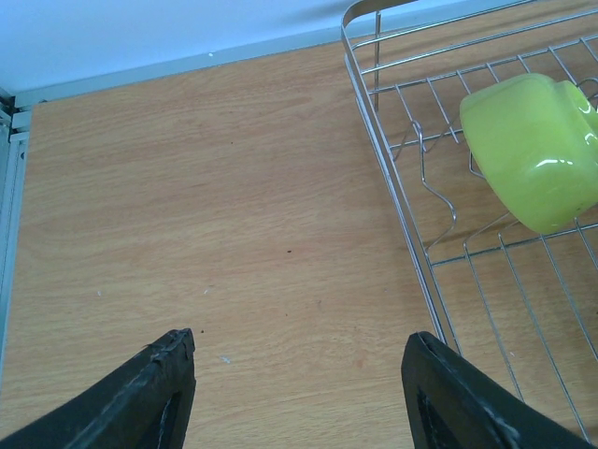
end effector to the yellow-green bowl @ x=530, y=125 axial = 14.6 cm
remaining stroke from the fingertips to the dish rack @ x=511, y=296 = 17.2 cm
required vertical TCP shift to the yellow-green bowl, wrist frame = up 3.0 cm
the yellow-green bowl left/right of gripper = right
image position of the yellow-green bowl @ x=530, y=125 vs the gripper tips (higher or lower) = higher
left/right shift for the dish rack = right 17.3 cm
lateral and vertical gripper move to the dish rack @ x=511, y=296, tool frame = right 17.3 cm, down 11.2 cm
